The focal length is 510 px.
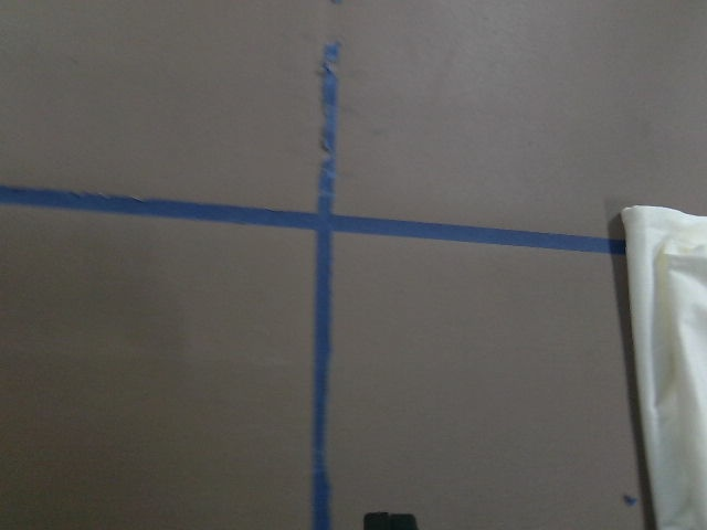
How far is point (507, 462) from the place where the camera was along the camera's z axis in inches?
11.71

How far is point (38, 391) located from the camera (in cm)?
25.7

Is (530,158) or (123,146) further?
(530,158)

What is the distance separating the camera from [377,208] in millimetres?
308

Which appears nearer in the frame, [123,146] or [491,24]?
[123,146]

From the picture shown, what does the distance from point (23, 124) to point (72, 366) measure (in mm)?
134

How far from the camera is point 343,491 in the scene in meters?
0.277

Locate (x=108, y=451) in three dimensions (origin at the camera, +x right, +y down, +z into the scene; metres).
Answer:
(-0.124, 0.093, 0.259)

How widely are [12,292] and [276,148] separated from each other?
0.521 feet

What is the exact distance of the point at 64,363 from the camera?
26.2 centimetres

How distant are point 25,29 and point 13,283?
0.471 ft

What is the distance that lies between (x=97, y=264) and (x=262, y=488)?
14.7 centimetres

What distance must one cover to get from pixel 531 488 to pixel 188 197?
0.846ft

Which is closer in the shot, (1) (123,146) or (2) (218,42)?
(1) (123,146)

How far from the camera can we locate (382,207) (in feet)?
1.014

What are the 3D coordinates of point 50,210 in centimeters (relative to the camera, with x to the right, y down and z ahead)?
(-16.1, -3.1, 27.3)

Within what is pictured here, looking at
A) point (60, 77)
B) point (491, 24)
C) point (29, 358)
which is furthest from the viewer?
point (491, 24)

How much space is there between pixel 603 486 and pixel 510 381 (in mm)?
84

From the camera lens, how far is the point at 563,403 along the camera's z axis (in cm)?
31.0

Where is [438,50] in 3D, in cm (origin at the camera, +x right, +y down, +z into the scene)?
(5.5, -14.3, 33.6)

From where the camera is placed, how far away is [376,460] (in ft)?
0.928

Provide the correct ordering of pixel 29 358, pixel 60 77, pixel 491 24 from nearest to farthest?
pixel 29 358 → pixel 60 77 → pixel 491 24

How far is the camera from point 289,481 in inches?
10.74
